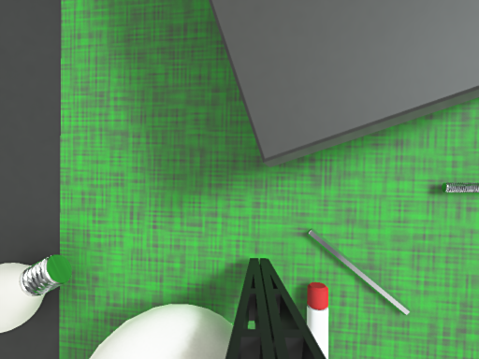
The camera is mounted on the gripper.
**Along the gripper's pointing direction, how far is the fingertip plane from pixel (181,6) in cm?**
around 3.7 cm

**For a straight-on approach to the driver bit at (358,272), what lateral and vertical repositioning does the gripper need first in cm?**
4.1 cm right; 0.1 cm down

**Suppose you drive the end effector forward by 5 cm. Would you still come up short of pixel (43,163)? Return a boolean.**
false

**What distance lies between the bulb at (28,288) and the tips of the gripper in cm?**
around 9.9 cm

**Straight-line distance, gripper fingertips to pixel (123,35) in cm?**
around 12.3 cm

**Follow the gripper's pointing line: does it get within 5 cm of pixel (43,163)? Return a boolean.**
false

